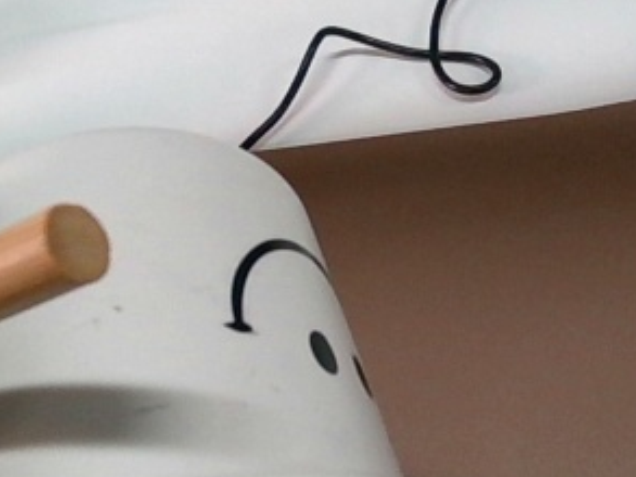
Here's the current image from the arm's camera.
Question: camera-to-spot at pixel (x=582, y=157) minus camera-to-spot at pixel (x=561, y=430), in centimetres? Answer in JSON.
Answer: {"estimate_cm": 8.0}

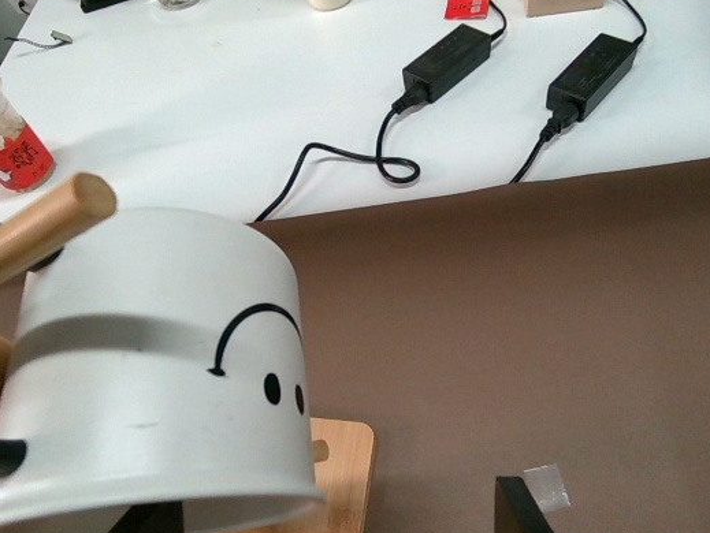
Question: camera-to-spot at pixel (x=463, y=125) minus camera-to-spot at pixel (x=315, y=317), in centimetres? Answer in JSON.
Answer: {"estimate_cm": 11.2}

